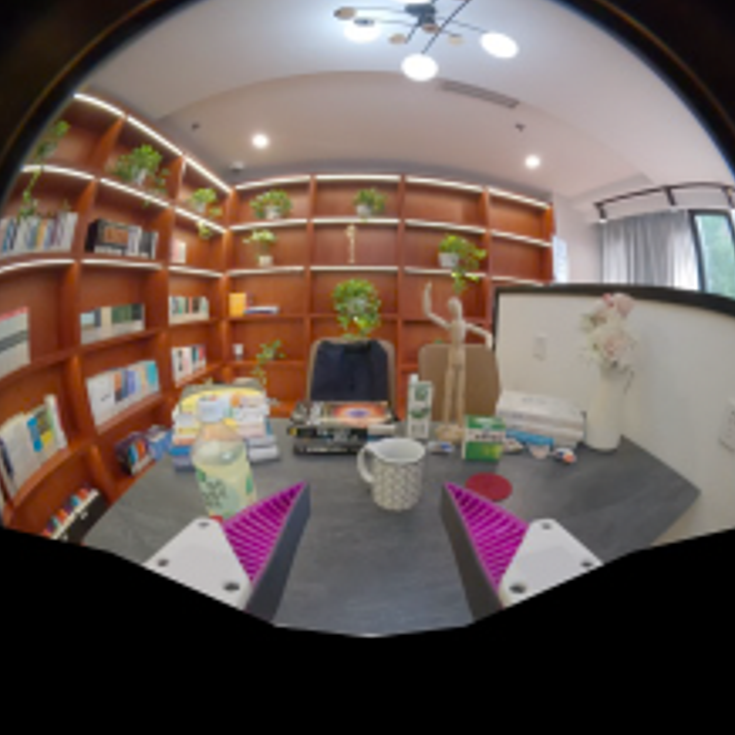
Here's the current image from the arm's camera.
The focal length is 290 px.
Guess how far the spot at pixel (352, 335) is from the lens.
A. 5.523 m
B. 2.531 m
B. 2.531 m
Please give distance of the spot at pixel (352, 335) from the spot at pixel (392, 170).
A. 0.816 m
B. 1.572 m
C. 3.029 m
B. 1.572 m
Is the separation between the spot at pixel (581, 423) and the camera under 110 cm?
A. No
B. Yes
B. Yes
